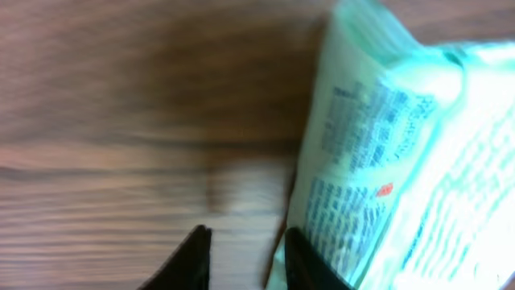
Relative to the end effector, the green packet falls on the right.
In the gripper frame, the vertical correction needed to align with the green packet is 0.05 m up.
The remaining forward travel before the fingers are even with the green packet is 0.01 m.
